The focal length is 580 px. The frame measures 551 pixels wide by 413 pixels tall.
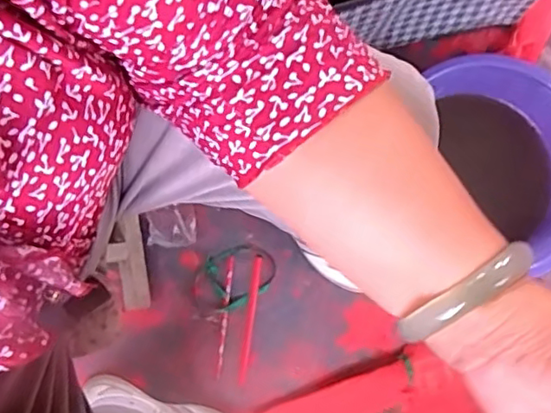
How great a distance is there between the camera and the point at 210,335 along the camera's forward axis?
2.674ft

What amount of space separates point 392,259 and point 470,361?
0.195 ft

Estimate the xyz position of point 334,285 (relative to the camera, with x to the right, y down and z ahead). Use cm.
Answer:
(8.3, 11.3, 83.0)

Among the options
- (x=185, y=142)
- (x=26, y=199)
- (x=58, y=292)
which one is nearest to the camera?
(x=26, y=199)

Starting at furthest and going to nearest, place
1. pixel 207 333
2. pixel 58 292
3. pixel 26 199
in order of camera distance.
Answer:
1. pixel 207 333
2. pixel 58 292
3. pixel 26 199

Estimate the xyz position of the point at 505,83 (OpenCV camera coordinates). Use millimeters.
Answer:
(304, -163, 783)

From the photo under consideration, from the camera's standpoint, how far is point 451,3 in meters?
0.78

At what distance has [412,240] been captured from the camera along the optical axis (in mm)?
267

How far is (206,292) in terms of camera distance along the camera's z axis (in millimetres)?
822

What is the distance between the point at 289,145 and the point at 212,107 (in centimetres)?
5.0

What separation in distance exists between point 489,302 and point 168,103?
0.640 ft

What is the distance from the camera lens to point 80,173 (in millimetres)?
287

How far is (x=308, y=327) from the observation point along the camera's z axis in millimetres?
825

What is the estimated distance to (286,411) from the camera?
2.600 feet

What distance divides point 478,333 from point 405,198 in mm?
70

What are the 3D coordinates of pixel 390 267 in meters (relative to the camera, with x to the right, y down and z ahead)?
(0.054, 0.028, 0.274)

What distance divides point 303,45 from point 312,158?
0.06 metres

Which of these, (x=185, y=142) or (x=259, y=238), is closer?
(x=185, y=142)

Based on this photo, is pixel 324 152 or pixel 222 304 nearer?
pixel 324 152

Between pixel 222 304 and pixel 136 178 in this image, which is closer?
pixel 136 178

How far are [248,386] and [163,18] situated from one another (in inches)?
25.00

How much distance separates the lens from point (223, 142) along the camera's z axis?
0.31m

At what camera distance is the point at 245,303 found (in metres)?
0.82
